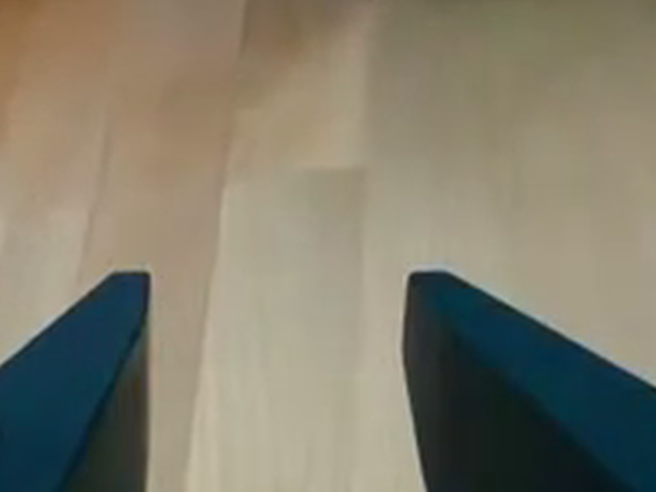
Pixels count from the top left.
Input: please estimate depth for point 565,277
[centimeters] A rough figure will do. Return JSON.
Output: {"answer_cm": 31}
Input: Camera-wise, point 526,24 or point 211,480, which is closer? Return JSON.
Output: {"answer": "point 211,480"}
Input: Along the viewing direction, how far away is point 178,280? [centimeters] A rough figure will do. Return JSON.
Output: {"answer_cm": 34}
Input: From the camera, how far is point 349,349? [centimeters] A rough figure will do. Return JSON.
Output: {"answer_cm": 32}
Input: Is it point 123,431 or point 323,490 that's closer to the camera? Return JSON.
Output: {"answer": "point 123,431"}
